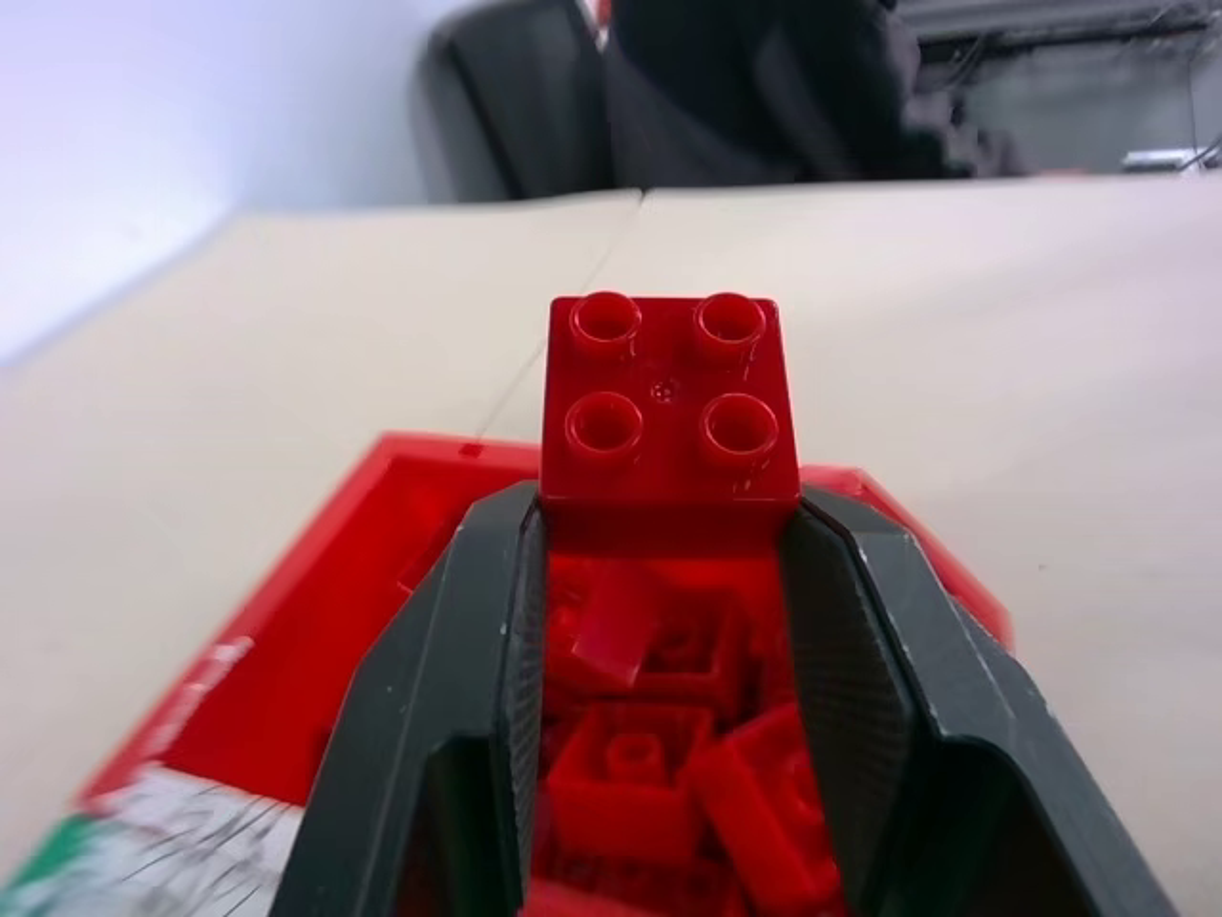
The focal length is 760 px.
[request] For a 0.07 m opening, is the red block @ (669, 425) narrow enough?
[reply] Yes.
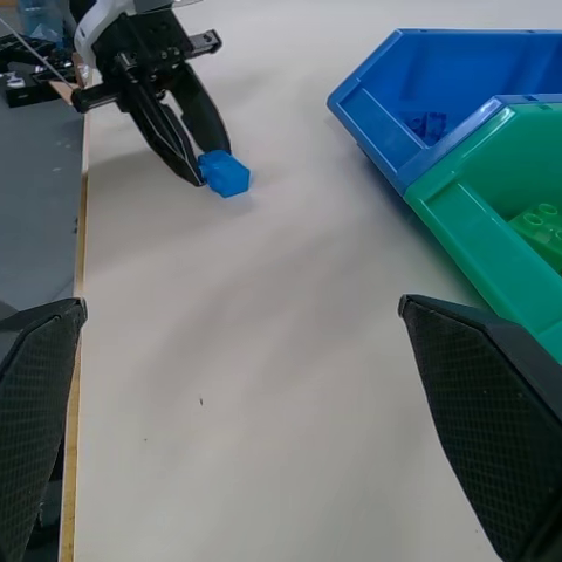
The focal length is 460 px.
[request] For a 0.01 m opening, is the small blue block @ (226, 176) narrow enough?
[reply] No.
